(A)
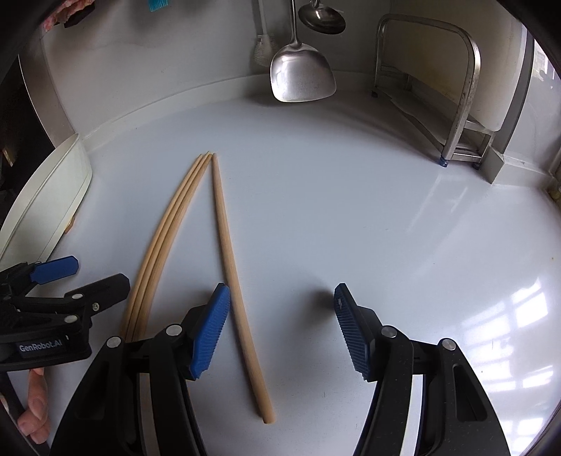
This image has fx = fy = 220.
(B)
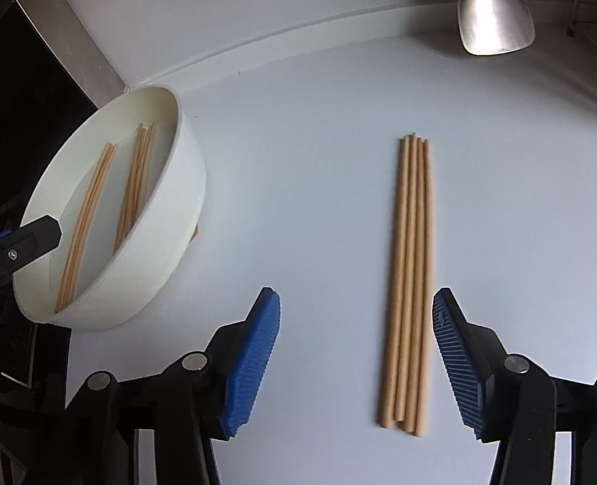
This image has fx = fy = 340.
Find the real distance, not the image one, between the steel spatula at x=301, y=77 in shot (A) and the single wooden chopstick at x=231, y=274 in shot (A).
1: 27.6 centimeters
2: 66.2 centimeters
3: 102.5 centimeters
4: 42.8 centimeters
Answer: 1
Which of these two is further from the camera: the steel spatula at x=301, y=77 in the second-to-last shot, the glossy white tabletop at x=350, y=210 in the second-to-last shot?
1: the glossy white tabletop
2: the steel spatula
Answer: 2
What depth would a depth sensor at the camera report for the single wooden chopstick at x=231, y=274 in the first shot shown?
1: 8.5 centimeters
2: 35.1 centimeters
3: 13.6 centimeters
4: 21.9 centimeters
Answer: 3
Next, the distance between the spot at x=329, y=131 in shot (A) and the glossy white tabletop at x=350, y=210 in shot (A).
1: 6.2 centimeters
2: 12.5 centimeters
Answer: 2
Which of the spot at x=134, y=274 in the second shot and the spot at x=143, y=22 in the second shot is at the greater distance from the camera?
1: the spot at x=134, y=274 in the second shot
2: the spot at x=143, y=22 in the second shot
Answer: 2
